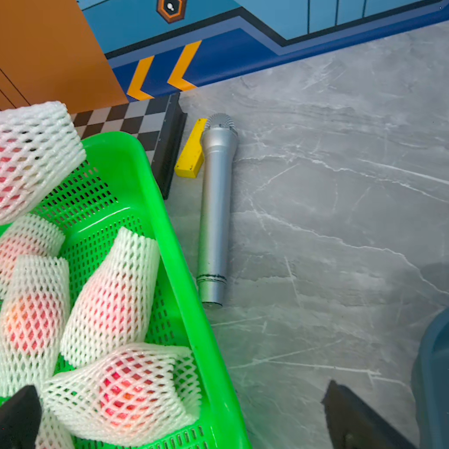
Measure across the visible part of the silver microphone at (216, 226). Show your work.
Real size ~ 22.3 cm
Edge pixels: (214, 304), (220, 114)
Apparent size = sqrt((220 - 214)**2 + (304 - 114)**2) = 190 px
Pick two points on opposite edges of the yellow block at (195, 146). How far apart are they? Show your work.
Real size ~ 9.1 cm
Edge pixels: (184, 177), (206, 119)
Apparent size = sqrt((206 - 184)**2 + (177 - 119)**2) = 62 px
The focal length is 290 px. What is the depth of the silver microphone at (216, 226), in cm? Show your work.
Distance from the camera = focal length * real size / apparent size = 290 * 22.3 / 190 = 34.0 cm
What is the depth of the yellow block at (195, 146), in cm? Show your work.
Distance from the camera = focal length * real size / apparent size = 290 * 9.1 / 62 = 42.6 cm
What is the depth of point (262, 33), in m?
0.446
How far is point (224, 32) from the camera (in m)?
0.450
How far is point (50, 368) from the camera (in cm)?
28.9
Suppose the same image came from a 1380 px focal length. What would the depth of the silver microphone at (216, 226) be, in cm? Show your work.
Distance from the camera = focal length * real size / apparent size = 1380 * 22.3 / 190 = 162.0 cm
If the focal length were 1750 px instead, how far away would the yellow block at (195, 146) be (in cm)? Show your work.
Distance from the camera = focal length * real size / apparent size = 1750 * 9.1 / 62 = 256.9 cm
